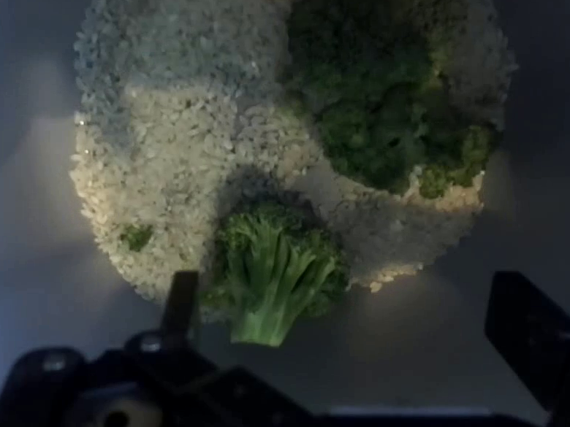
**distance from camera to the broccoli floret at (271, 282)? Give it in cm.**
Approx. 22 centimeters

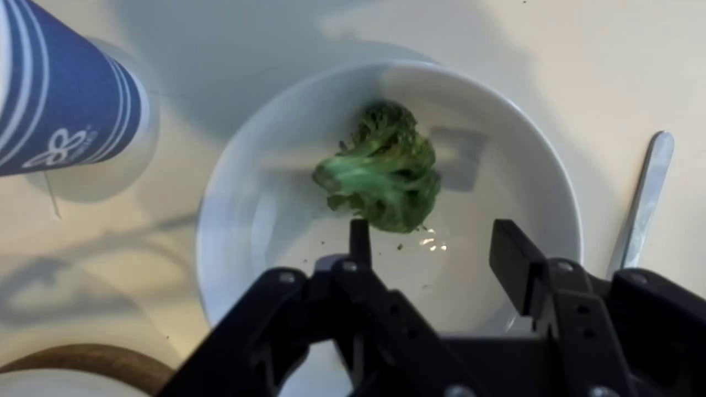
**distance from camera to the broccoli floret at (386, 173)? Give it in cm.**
Approx. 19 centimeters

